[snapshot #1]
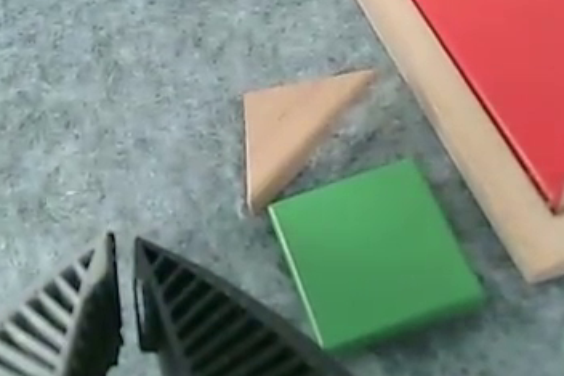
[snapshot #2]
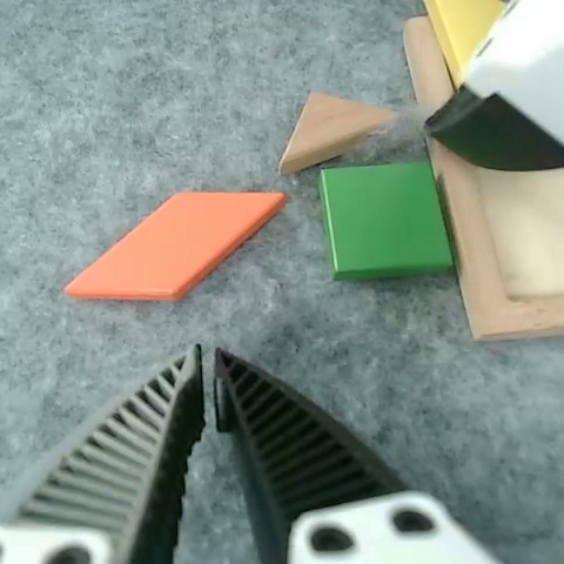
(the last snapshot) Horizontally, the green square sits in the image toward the right.
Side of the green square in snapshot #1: right.
